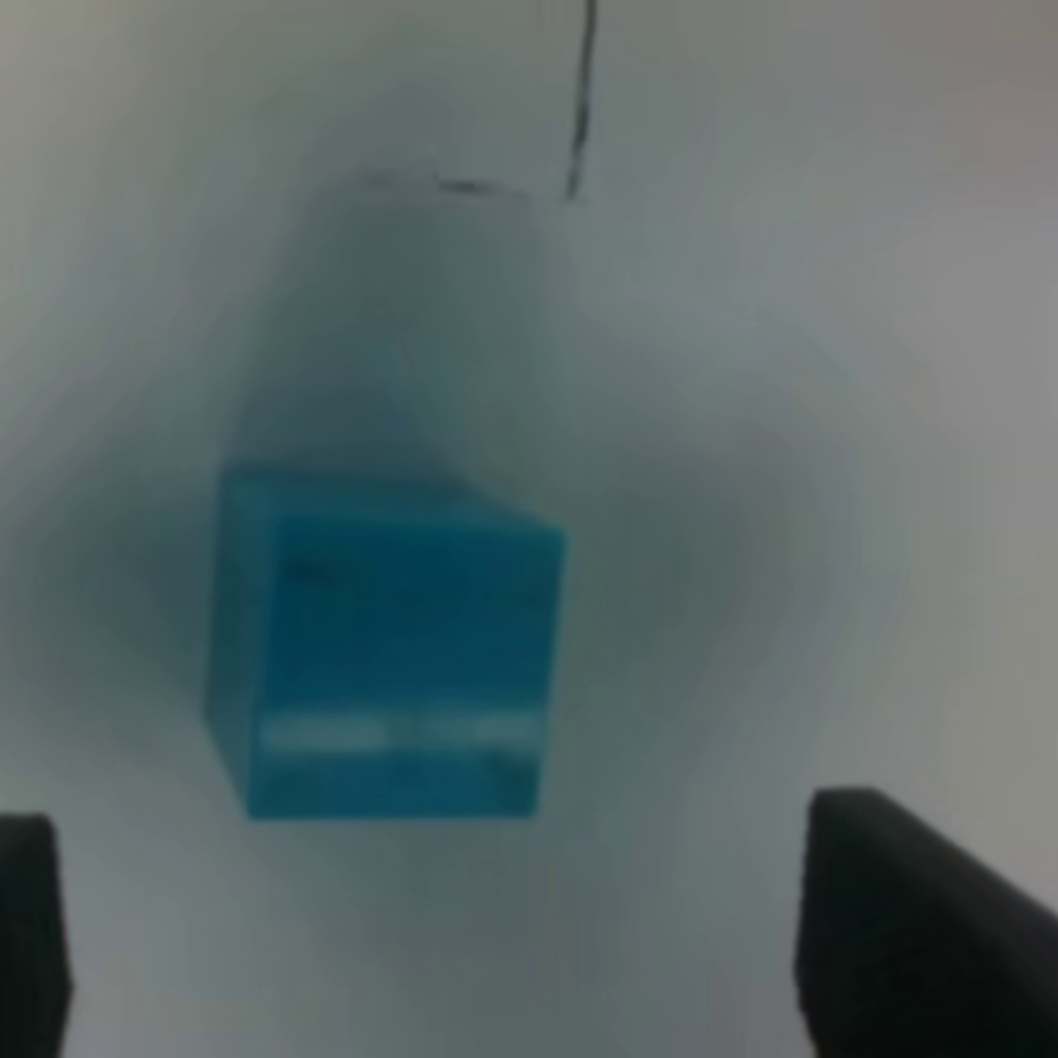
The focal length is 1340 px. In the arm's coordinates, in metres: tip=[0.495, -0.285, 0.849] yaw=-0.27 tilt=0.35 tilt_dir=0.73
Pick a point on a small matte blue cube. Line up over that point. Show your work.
Small matte blue cube: at (384, 607)
Spot straight below the gripper: (301, 728)
Error right in the picture ≈ 0.011 m
Error up in the picture ≈ 0.016 m
Picture right, in the arm's axes = (cos(yaw), sin(yaw)) = (cos(-0.27), sin(-0.27)) = (0.964, -0.267)
Picture up, in the arm's axes = (-sin(yaw), cos(yaw)) = (0.267, 0.964)
Move = error right × picture right + error up × picture up = 0.011 × (0.964, -0.267) + 0.016 × (0.267, 0.964) = (0.015, 0.012) m
New position = tip + move = (0.495, -0.285) + (0.015, 0.012) = (0.510, -0.273) m
Length of the move = √(0.015² + 0.012²) = 0.019 m
Lined up to begin with (within 0.02 m)? 0.019 < 0.02, so yes
